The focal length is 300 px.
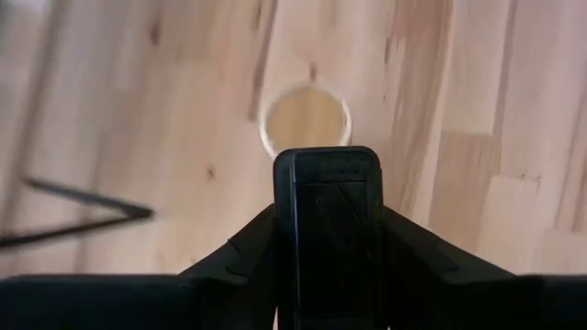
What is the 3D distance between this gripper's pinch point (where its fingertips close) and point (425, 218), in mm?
197

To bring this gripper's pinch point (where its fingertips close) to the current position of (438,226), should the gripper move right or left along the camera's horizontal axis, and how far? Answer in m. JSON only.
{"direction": "right", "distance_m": 0.120}

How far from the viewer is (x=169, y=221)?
1.030 ft

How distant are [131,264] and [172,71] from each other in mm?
216

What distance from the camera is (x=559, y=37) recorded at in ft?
0.864

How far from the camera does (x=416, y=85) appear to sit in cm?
28.2

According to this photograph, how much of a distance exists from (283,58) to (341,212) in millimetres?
257

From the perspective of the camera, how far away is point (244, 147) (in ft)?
1.004

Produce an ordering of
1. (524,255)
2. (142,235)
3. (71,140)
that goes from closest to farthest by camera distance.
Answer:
1. (524,255)
2. (142,235)
3. (71,140)

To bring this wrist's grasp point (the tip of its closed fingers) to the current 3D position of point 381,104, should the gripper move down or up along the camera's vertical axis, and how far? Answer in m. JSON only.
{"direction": "up", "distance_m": 0.080}

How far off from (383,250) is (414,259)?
0.015m

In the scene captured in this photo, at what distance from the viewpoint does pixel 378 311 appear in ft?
0.267

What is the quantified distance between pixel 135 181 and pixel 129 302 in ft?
1.081

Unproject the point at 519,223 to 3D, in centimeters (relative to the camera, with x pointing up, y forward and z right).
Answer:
(-4.9, 25.8, 19.6)

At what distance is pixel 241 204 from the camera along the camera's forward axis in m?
0.302

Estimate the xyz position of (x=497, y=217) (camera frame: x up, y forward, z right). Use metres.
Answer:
(-0.044, 0.261, 0.179)

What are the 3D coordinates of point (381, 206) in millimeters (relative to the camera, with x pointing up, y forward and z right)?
(-11, 84, 24)

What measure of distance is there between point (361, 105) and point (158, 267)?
26.8 cm

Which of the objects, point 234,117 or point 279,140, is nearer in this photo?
point 279,140

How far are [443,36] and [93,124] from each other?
387 millimetres

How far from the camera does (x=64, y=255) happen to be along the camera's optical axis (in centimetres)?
33.2

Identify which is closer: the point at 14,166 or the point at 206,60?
the point at 206,60

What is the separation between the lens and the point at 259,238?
7.6 cm

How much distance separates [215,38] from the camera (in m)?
0.321

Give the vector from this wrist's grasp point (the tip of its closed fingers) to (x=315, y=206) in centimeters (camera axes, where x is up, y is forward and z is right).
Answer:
(0.8, -2.6, -0.5)

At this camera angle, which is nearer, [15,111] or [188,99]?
[188,99]

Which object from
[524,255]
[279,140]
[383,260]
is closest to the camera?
[383,260]
